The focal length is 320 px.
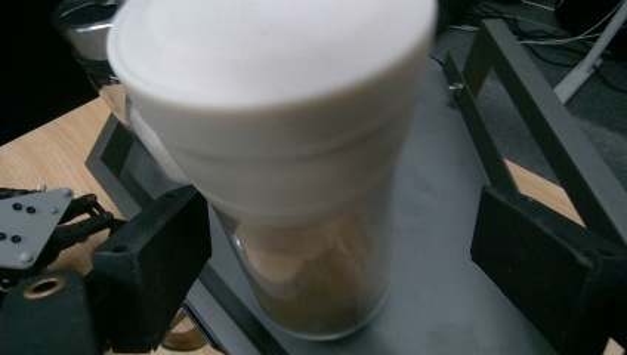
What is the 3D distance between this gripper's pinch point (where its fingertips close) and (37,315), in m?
0.082

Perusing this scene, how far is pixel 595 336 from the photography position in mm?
65

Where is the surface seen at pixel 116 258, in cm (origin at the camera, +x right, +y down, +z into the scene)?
(-3.8, 1.6, 6.2)

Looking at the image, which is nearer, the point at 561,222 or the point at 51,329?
the point at 51,329

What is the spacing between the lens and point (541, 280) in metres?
0.072

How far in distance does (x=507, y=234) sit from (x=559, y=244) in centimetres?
1.4

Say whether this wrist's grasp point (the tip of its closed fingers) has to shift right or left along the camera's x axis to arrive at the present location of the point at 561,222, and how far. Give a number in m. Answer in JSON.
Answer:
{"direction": "right", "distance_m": 0.048}

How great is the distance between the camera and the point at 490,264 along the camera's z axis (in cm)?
8.8

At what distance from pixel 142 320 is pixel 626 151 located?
1969mm

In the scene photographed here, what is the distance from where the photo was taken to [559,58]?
1.767 m

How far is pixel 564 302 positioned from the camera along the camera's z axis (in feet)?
0.219

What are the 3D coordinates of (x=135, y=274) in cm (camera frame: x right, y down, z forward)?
(-3.5, 1.9, 6.3)

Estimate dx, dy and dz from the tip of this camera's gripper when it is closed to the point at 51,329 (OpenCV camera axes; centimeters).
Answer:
(-5.0, 1.7, -6.2)

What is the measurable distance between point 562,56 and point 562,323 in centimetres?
227.4

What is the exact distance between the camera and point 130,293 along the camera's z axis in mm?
64

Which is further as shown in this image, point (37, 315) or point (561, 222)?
point (561, 222)

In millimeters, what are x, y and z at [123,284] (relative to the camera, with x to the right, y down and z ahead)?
(-38, 21, 63)

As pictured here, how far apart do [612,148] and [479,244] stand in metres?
1.873

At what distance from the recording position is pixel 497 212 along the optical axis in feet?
0.277

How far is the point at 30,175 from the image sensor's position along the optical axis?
0.375m

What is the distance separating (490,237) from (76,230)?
30.4cm

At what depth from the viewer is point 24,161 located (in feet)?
1.275
